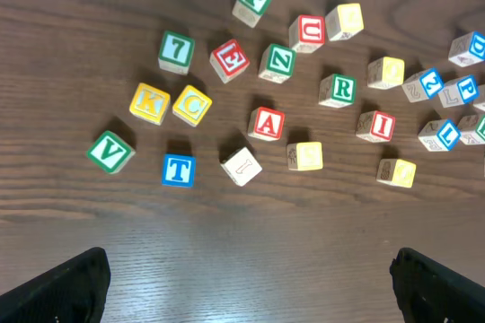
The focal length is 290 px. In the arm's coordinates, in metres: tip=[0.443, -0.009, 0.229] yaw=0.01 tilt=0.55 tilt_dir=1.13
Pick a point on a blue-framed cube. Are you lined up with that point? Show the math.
Blue-framed cube: pixel (179, 169)
Spot straight below the gripper: (192, 198)
Gap right in the picture ~ -0.015 m
Gap up in the picture ~ 0.032 m
Picture right, in the arm's axes = (cos(yaw), sin(yaw)) = (cos(0.01), sin(0.01)) = (1.000, 0.010)
Picture up, in the arm's axes = (-sin(yaw), cos(yaw)) = (-0.010, 1.000)
Move = gap right * picture right + gap up * picture up = -0.015 * (1.000, 0.010) + 0.032 * (-0.010, 1.000) = (-0.015, 0.032) m
New position = tip + move = (0.443, -0.009) + (-0.015, 0.032) = (0.428, 0.023) m
Length of the move = sqrt((-0.015)**2 + 0.032**2) = 0.035 m
Lined up (within 0.02 m)? 0.035 >= 0.02, so no
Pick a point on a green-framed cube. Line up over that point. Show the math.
Green-framed cube: pixel (111, 152)
Spot straight below the gripper: (192, 198)
Gap right in the picture ~ -0.077 m
Gap up in the picture ~ 0.047 m
Picture right, in the arm's axes = (cos(yaw), sin(yaw)) = (cos(0.01), sin(0.01)) = (1.000, 0.010)
Picture up, in the arm's axes = (-sin(yaw), cos(yaw)) = (-0.010, 1.000)
Move = gap right * picture right + gap up * picture up = -0.077 * (1.000, 0.010) + 0.047 * (-0.010, 1.000) = (-0.077, 0.046) m
New position = tip + move = (0.443, -0.009) + (-0.077, 0.046) = (0.366, 0.037) m
Length of the move = sqrt((-0.077)**2 + 0.046**2) = 0.090 m
Lined up to begin with (within 0.02 m)? 0.090 >= 0.02, so no
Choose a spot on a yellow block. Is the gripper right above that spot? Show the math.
Yellow block: pixel (151, 100)
Spot straight below the gripper: (192, 198)
Gap right in the picture ~ -0.042 m
Gap up in the picture ~ 0.098 m
Picture right, in the arm's axes = (cos(yaw), sin(yaw)) = (cos(0.01), sin(0.01)) = (1.000, 0.010)
Picture up, in the arm's axes = (-sin(yaw), cos(yaw)) = (-0.010, 1.000)
Move = gap right * picture right + gap up * picture up = -0.042 * (1.000, 0.010) + 0.098 * (-0.010, 1.000) = (-0.043, 0.098) m
New position = tip + move = (0.443, -0.009) + (-0.043, 0.098) = (0.400, 0.089) m
Length of the move = sqrt((-0.043)**2 + 0.098**2) = 0.107 m
Lined up (within 0.02 m)? 0.107 >= 0.02, so no
